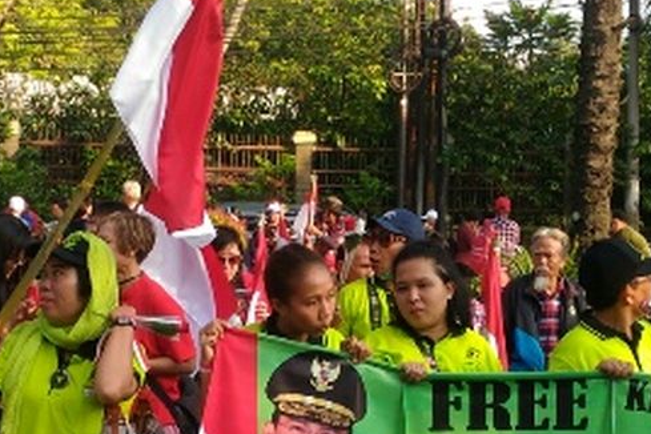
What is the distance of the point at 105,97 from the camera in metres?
29.7

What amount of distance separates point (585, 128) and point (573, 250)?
285cm

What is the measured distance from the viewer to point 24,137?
29474 mm

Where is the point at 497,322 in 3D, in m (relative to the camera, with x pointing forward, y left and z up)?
(8.77, -0.92, -0.57)

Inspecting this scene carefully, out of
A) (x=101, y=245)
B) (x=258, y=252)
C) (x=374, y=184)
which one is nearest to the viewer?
(x=101, y=245)

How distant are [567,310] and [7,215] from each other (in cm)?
372

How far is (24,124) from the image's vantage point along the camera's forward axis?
2957cm

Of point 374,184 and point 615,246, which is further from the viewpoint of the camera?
point 374,184

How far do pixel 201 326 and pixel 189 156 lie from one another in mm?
622

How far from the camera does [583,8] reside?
48.3ft

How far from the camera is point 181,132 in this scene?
5.52 meters

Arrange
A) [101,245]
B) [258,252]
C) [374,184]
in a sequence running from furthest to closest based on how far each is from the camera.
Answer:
[374,184] → [258,252] → [101,245]

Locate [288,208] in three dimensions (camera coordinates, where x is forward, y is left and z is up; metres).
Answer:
(26.28, 0.60, 0.14)

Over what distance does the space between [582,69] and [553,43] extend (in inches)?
623

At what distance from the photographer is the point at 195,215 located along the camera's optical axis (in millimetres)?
5538

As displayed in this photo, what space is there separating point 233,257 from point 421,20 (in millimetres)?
17779

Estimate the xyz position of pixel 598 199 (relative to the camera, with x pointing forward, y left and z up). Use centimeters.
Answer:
(1446, -239, 15)

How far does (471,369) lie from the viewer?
213 inches

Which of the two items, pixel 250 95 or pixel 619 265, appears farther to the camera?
pixel 250 95

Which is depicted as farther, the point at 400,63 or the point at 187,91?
the point at 400,63

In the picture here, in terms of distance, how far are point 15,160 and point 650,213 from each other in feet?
37.4

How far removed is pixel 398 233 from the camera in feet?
27.8

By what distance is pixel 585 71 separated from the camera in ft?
48.0
